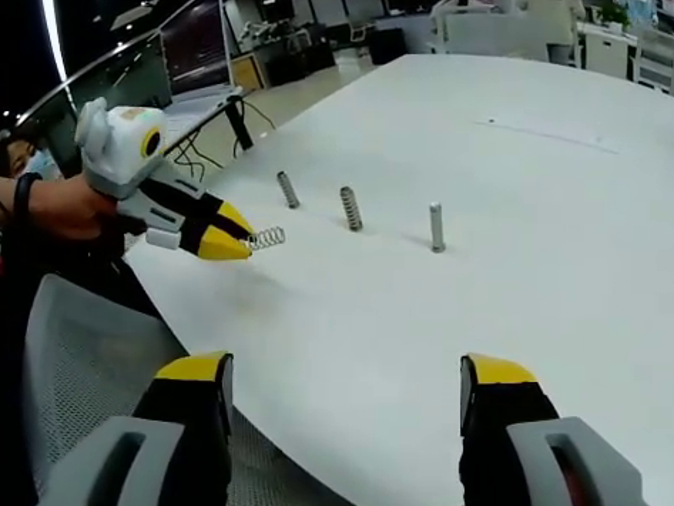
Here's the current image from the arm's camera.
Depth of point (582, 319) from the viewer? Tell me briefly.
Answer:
Looking through the camera, point (582, 319) is about 0.202 metres away.
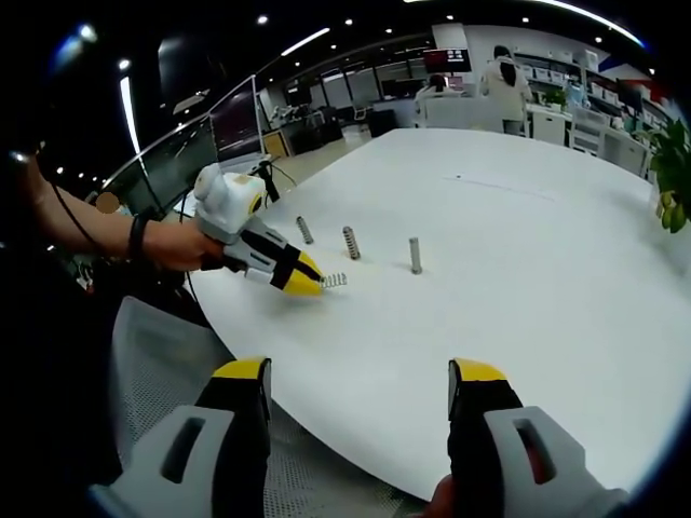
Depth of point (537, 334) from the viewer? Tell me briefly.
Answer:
Looking through the camera, point (537, 334) is about 0.193 metres away.
